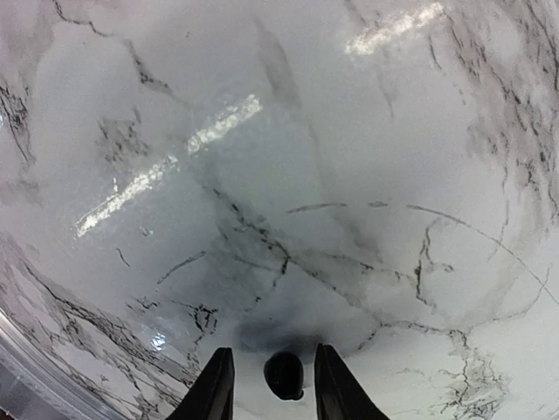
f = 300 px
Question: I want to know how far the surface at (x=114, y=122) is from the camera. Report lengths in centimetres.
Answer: The surface at (x=114, y=122) sits about 6.5 centimetres away.

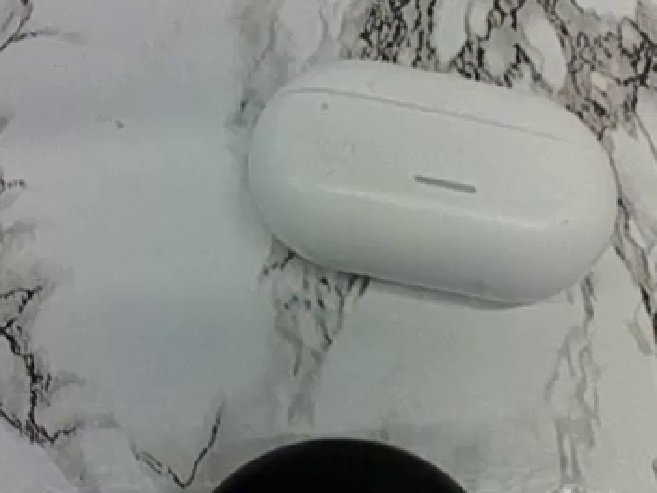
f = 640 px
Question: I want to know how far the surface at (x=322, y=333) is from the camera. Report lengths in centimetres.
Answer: The surface at (x=322, y=333) sits about 11.6 centimetres away.

